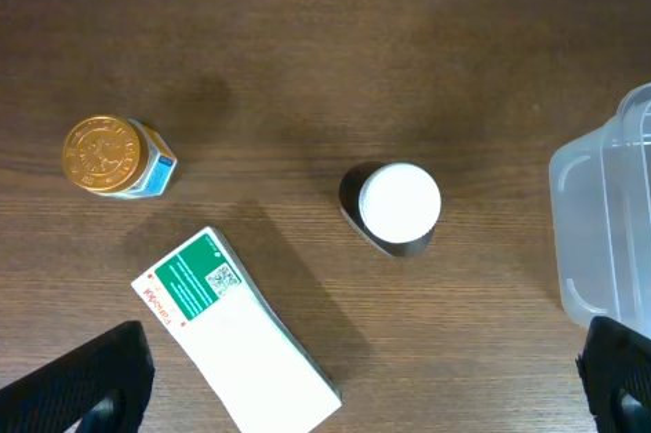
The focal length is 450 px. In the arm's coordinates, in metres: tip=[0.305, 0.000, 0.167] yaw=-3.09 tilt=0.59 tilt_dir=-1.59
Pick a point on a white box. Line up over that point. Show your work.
White box: pixel (239, 338)
Where the gripper would land: (356, 280)
Offset right in the image ≈ -0.062 m
Offset up in the image ≈ -0.029 m
Image right, in the arm's axes = (cos(yaw), sin(yaw)) = (cos(-3.09), sin(-3.09)) = (-0.999, -0.052)
Image up, in the arm's axes = (-sin(yaw), cos(yaw)) = (0.052, -0.999)
Move = offset right × image right + offset up × image up = -0.062 × (-0.999, -0.052) + (-0.029) × (0.052, -0.999) = (0.060, 0.032) m
Target = tip + move = (0.305, 0.000) + (0.060, 0.032) = (0.365, 0.032) m
Distance to move = √(0.060² + 0.032²) = 0.068 m
Already lined up (within 0.02 m)? 0.068 ≥ 0.02, so no
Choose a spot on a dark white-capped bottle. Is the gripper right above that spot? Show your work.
Dark white-capped bottle: pixel (397, 206)
Where the gripper would land: (356, 280)
Offset right in the image ≈ 0.014 m
Offset up in the image ≈ 0.035 m
Image right, in the arm's axes = (cos(yaw), sin(yaw)) = (cos(-3.09), sin(-3.09)) = (-0.999, -0.052)
Image up, in the arm's axes = (-sin(yaw), cos(yaw)) = (0.052, -0.999)
Move = offset right × image right + offset up × image up = 0.014 × (-0.999, -0.052) + 0.035 × (0.052, -0.999) = (-0.012, -0.036) m
Target = tip + move = (0.305, 0.000) + (-0.012, -0.036) = (0.293, -0.036) m
Distance to move = √((-0.012)² + (-0.036)²) = 0.038 m
Lined up (within 0.02 m)? 0.038 ≥ 0.02, so no
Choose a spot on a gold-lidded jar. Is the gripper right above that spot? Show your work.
Gold-lidded jar: pixel (109, 155)
Where the gripper would land: (356, 280)
Offset right in the image ≈ -0.124 m
Offset up in the image ≈ 0.064 m
Image right, in the arm's axes = (cos(yaw), sin(yaw)) = (cos(-3.09), sin(-3.09)) = (-0.999, -0.052)
Image up, in the arm's axes = (-sin(yaw), cos(yaw)) = (0.052, -0.999)
Move = offset right × image right + offset up × image up = -0.124 × (-0.999, -0.052) + 0.064 × (0.052, -0.999) = (0.127, -0.057) m
Target = tip + move = (0.305, 0.000) + (0.127, -0.057) = (0.432, -0.057) m
Distance to move = √(0.127² + (-0.057)²) = 0.139 m
Lined up (within 0.02 m)? 0.139 ≥ 0.02, so no
